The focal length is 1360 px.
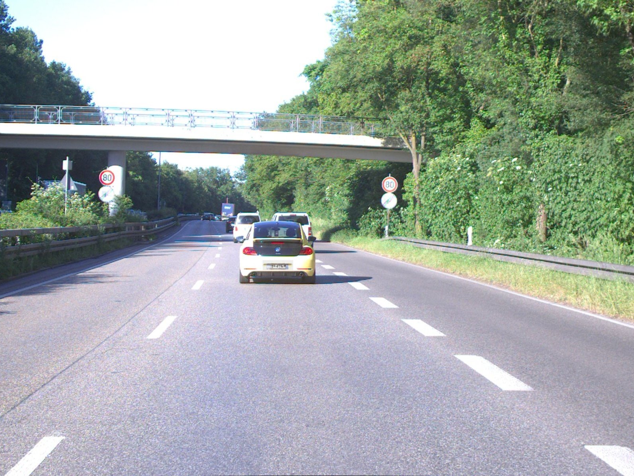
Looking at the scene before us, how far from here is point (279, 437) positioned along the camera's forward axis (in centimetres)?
973

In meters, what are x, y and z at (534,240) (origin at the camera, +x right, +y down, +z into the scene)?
(5.79, 0.07, 36.20)

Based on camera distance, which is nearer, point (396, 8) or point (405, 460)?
point (405, 460)

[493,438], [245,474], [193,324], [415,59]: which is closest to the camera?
[245,474]

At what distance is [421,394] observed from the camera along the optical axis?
12270 mm

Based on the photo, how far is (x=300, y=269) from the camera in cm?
3058

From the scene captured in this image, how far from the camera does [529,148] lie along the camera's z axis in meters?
46.7

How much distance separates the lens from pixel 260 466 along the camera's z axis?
8562 mm

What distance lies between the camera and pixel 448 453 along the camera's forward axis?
9206mm

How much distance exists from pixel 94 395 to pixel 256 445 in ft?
9.58

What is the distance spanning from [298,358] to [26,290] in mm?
14124

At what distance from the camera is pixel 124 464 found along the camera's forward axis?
341 inches

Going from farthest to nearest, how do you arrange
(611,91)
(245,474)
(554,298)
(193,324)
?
(611,91) → (554,298) → (193,324) → (245,474)

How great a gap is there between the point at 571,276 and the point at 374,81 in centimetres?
3759

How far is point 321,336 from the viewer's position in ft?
60.5

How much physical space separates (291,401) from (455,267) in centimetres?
2947

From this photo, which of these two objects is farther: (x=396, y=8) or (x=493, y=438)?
(x=396, y=8)

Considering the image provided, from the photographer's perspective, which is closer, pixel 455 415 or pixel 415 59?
pixel 455 415

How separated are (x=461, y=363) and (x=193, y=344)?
3.73 meters

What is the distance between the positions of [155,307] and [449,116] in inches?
1594

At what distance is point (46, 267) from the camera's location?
3662 centimetres

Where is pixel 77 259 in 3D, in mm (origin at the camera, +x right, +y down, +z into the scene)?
(-7567, 660, 42836)

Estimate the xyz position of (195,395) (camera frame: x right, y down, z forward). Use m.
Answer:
(-1.08, 1.39, 12.06)
